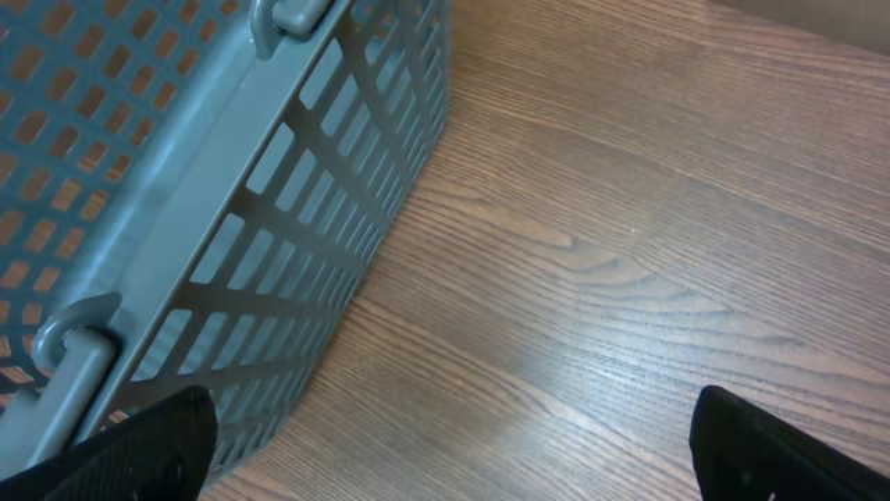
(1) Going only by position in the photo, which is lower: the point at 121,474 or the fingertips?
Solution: In the photo, the point at 121,474 appears lower than the fingertips.
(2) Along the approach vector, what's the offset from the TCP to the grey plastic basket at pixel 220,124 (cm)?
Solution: Looks like 6.3 cm.
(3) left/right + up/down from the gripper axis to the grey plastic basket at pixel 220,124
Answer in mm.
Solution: To center the grey plastic basket at pixel 220,124 on the tool axis, the gripper moves 65 mm to the left and 48 mm up.
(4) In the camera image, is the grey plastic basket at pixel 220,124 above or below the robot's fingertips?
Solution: In the camera image, the grey plastic basket at pixel 220,124 is above the robot's fingertips.
